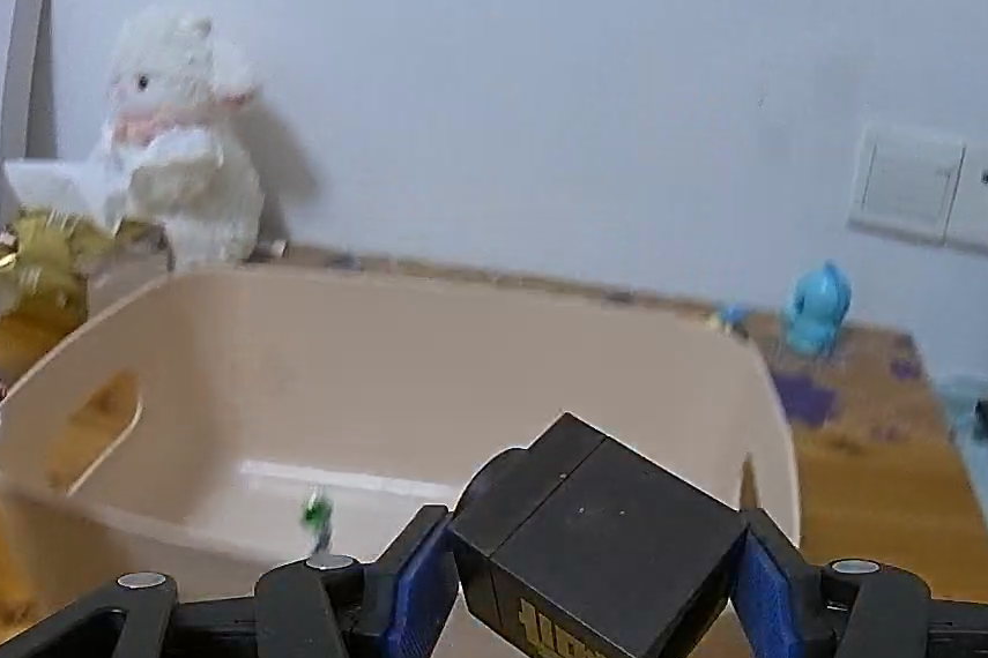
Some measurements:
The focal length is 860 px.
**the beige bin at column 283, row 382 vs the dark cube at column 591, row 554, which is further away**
beige bin

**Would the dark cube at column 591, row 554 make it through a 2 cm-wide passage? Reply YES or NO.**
NO.

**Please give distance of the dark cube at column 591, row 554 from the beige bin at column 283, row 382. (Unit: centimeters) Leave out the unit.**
35.3

